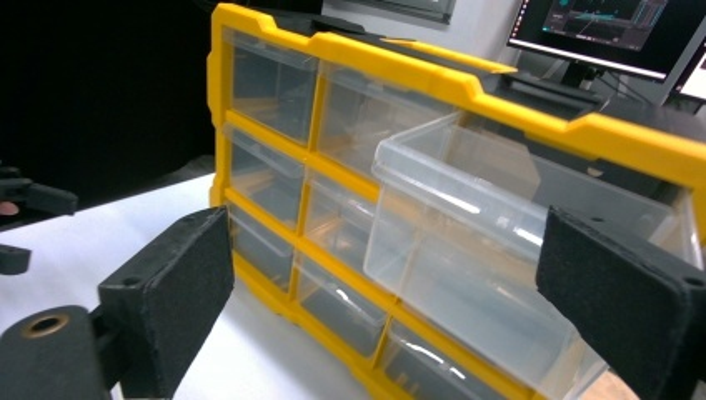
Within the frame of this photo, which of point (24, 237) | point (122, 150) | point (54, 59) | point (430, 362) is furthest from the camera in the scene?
point (122, 150)

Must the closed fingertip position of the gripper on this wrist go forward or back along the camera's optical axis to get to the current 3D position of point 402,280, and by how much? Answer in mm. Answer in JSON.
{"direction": "forward", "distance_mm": 78}

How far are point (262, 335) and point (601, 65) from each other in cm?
169.2

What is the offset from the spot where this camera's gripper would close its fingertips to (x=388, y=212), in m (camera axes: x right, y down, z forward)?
(0.010, 0.000, 0.069)

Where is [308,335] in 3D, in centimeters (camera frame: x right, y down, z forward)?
(-4.9, 15.6, 41.4)

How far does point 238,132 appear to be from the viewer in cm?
37.7

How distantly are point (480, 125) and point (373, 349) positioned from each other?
24.4 cm

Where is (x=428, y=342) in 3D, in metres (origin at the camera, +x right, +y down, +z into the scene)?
(0.064, 0.120, 0.302)

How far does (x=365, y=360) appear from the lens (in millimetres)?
370

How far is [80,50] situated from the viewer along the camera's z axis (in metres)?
1.04

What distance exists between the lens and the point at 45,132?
106.4cm

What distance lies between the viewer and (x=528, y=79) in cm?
26.4

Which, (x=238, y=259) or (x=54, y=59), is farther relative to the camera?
(x=54, y=59)

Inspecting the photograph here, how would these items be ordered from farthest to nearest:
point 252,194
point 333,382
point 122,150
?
point 122,150 > point 252,194 > point 333,382

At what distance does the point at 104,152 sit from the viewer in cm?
122.8

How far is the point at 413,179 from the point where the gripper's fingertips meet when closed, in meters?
0.04

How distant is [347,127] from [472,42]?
1.22m

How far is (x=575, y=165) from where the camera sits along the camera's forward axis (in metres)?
0.20

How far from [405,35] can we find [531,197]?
1402mm

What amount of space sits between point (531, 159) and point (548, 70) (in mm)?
1857

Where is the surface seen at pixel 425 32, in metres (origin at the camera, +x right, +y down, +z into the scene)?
(0.282, -0.641, 1.383)

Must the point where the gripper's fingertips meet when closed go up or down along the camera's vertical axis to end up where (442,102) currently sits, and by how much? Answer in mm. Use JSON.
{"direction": "up", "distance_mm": 68}

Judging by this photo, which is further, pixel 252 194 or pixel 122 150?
pixel 122 150

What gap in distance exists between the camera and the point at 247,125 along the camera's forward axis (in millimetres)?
366

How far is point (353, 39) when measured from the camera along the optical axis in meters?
0.29

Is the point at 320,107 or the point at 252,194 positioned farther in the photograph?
the point at 252,194

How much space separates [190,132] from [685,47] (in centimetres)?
190.2
